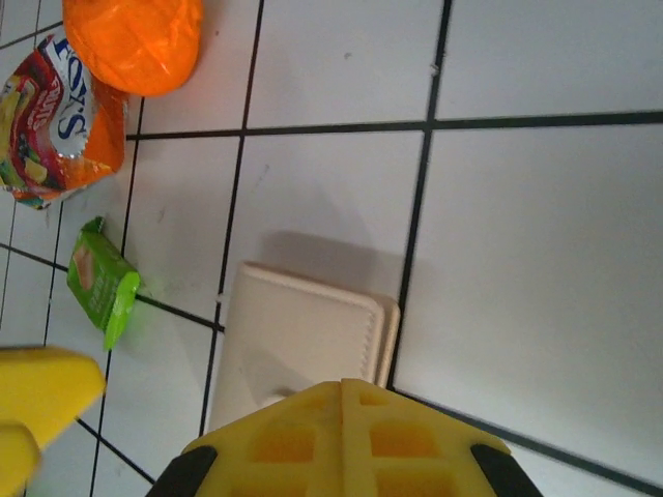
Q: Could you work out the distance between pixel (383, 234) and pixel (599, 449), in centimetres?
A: 9.4 centimeters
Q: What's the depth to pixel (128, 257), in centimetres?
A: 26.0 centimeters
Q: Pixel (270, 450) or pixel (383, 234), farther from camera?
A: Pixel (383, 234)
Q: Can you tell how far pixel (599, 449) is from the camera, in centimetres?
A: 11.4 centimeters
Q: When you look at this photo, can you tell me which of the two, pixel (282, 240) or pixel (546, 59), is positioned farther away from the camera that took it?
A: Pixel (282, 240)
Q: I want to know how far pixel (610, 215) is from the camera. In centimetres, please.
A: 11.6 centimeters
